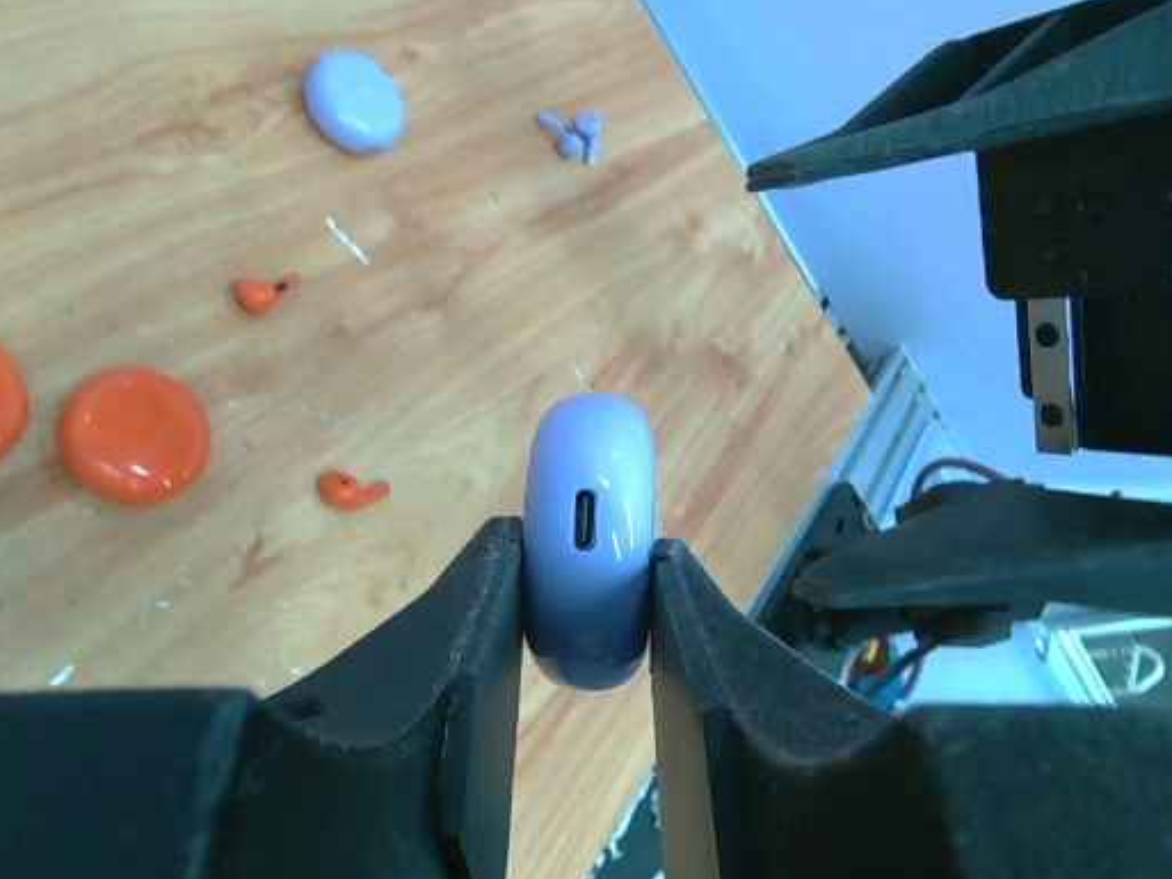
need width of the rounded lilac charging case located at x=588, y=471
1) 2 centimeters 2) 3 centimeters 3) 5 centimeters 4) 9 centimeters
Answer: 1
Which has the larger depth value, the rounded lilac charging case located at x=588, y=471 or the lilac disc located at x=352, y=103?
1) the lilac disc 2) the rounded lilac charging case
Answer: 1
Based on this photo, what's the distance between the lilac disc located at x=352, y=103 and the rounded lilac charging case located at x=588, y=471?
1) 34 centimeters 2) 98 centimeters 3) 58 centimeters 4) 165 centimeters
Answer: 1
